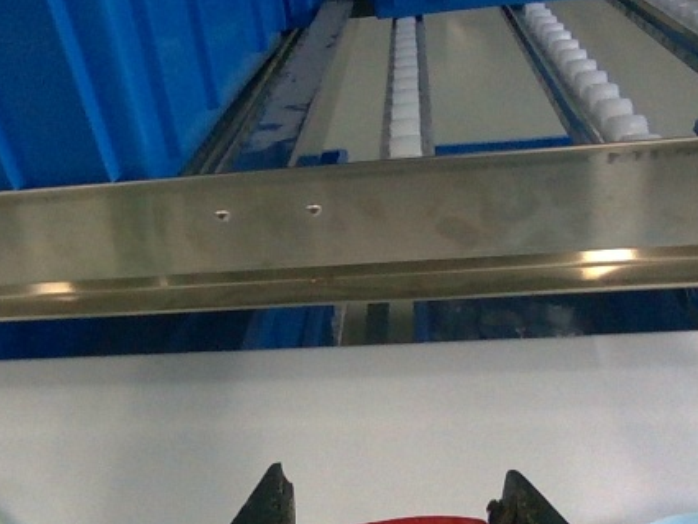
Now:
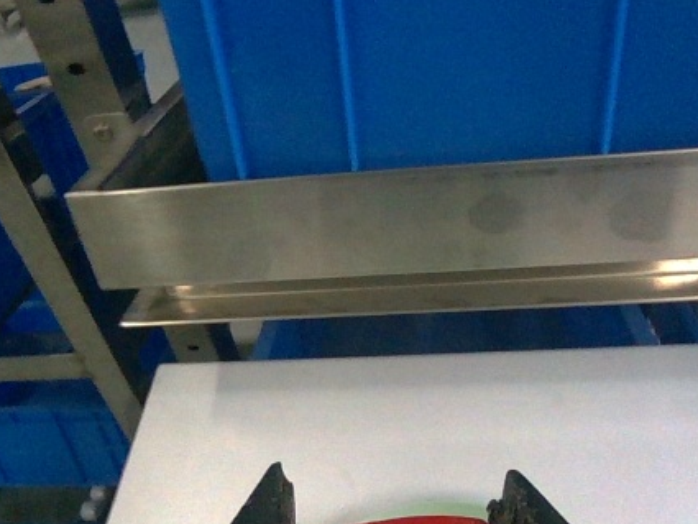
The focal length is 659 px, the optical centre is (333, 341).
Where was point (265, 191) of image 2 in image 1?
out of view
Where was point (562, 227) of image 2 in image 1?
[111, 242]
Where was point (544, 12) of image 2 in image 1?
[13, 59]
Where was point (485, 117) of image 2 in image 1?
[7, 148]
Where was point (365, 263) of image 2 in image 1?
out of view
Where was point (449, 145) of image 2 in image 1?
out of view
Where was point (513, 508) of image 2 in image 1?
on the gripper
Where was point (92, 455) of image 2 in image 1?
out of view
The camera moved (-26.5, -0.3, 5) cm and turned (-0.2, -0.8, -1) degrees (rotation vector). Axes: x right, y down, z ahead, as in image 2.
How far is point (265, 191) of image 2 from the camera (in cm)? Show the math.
Match in image 1: out of view, so can't triangulate
Depth ≈ 37.8 cm
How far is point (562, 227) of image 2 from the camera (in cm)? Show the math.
Match in image 1: (111, 242)
Lens distortion: small
With the camera's turn undone = (111, 242) rotated by (0.2, 0.8, 1) degrees = (123, 236)
Shift in x = 123 - 562 = -439 px
Pixels from centre = 123 - 333 = -210 px
Depth = (focal length × move right - pixels from centre × move ahead) / shift = (659 × (-26.5) - (-210) × 5) / (-439) = (-17463.5 - (-1050)) / (-439) = -16413.5 / (-439) = 37.4 cm
